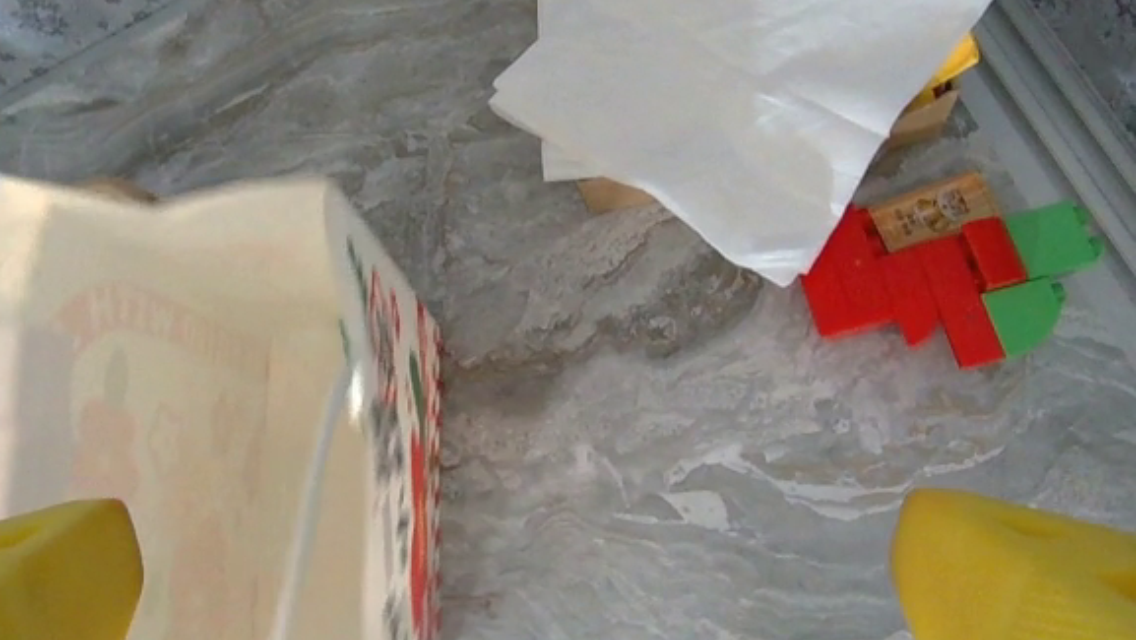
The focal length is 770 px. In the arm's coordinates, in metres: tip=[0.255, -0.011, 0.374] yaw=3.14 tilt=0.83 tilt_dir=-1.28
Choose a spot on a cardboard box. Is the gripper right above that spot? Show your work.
Cardboard box: pixel (605, 195)
Spot straight below the gripper: (717, 518)
Error right in the picture ≈ -0.044 m
Error up in the picture ≈ 0.184 m
Picture right, in the arm's axes = (cos(yaw), sin(yaw)) = (cos(3.14), sin(3.14)) = (-1.000, 0.002)
Picture up, in the arm's axes = (-sin(yaw), cos(yaw)) = (-0.002, -1.000)
Move = error right * picture right + error up * picture up = -0.044 * (-1.000, 0.002) + 0.184 * (-0.002, -1.000) = (0.044, -0.184) m
New position = tip + move = (0.255, -0.011) + (0.044, -0.184) = (0.299, -0.195) m
Length of the move = sqrt(0.044^2 + (-0.184)^2) = 0.189 m
Lined up (within 0.02 m)? 0.189 >= 0.02, so no
